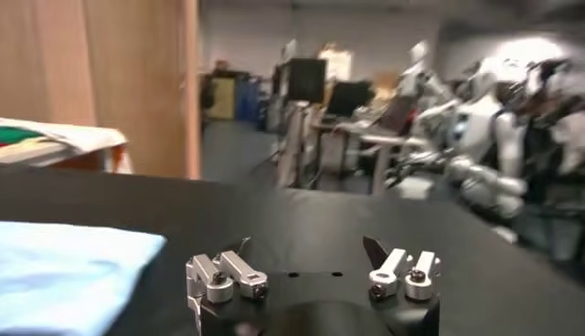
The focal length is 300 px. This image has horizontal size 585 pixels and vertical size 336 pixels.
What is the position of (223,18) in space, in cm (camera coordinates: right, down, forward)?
(-111.5, -242.6, 470.0)

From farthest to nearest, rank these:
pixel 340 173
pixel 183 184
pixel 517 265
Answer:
pixel 340 173 > pixel 183 184 > pixel 517 265

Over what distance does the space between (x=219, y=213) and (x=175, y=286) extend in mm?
151

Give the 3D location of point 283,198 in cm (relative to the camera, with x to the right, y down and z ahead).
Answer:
(-1.8, 4.3, 50.7)

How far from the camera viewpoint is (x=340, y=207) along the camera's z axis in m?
0.49

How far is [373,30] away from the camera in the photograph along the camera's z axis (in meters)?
4.49

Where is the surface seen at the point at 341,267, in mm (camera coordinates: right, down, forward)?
(56, 113, 357)

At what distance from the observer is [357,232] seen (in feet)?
1.40

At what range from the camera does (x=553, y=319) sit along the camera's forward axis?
30.0cm

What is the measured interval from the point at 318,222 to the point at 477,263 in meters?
0.21

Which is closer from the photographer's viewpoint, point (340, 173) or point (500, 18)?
point (340, 173)

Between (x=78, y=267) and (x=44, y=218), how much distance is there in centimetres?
16.1

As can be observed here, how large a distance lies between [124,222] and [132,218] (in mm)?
12

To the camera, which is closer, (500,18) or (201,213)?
(201,213)

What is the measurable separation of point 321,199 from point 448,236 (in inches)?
7.78

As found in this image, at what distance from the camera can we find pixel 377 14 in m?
4.45

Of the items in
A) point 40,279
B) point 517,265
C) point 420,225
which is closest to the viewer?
point 40,279

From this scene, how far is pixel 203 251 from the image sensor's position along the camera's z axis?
14.69 inches

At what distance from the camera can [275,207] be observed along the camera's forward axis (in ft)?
1.57

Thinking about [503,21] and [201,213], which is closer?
[201,213]

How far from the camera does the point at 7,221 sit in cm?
41.7

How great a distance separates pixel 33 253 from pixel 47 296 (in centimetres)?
9.1

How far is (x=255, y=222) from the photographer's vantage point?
0.44 meters
